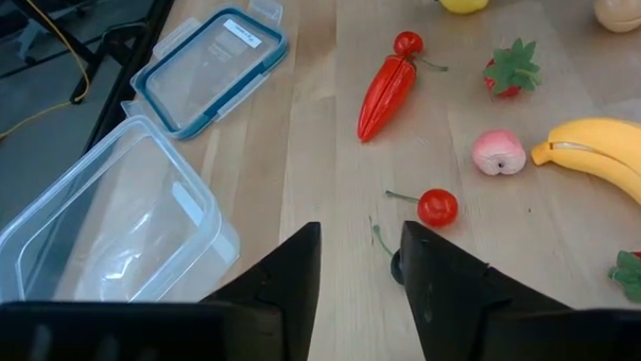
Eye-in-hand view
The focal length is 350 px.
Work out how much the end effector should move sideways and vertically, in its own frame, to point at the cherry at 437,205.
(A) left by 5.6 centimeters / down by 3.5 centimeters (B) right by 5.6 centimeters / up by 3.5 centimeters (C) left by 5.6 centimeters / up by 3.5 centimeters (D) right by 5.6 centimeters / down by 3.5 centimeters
(D) right by 5.6 centimeters / down by 3.5 centimeters
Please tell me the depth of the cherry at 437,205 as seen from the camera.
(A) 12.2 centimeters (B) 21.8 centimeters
(B) 21.8 centimeters
